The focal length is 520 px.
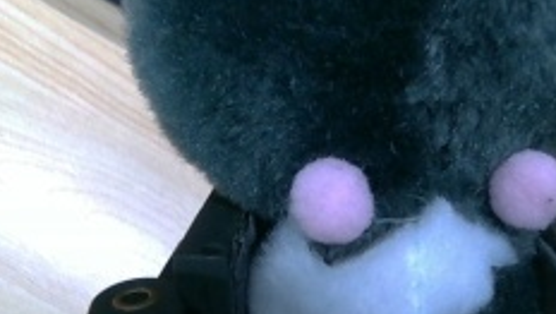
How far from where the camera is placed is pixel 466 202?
0.072 meters

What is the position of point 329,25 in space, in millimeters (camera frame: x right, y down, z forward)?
(7, -16, 66)

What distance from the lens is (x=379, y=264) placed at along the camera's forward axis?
7.2 centimetres

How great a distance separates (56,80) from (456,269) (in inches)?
9.32

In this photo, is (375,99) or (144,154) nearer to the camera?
(375,99)

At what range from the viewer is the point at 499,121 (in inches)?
2.68

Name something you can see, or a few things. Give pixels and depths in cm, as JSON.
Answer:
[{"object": "small plush toy", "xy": [379, 85], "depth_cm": 6.7}]

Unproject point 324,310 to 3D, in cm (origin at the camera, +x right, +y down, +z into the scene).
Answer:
(0.7, 2.2, 7.4)

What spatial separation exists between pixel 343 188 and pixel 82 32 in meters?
0.228

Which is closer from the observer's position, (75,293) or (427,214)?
(427,214)

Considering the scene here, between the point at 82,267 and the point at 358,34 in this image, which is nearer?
the point at 358,34

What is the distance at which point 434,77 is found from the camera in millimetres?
66

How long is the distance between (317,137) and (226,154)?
0.043 feet

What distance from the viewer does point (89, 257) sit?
0.257 m

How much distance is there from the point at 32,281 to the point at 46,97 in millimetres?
88

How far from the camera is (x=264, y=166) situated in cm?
7.4

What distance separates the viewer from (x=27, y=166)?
0.859 feet

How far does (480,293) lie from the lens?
7.2 centimetres
